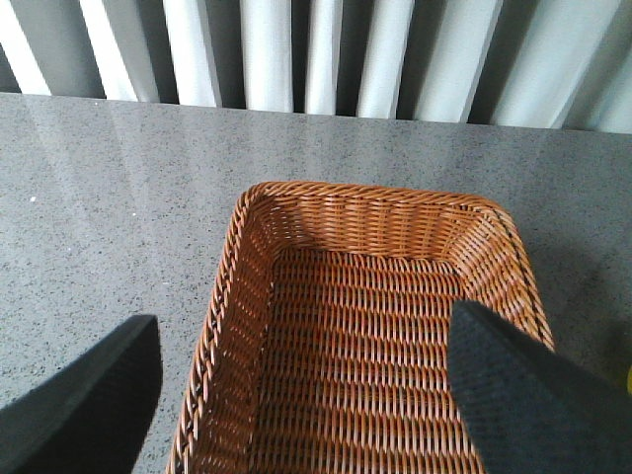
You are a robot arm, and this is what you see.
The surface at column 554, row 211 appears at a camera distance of 21.1 in.
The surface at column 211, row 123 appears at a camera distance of 24.3 in.
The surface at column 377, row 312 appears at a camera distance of 16.3 in.
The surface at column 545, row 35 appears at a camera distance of 22.1 in.
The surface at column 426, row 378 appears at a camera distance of 14.7 in.
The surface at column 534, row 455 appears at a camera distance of 3.0 in.
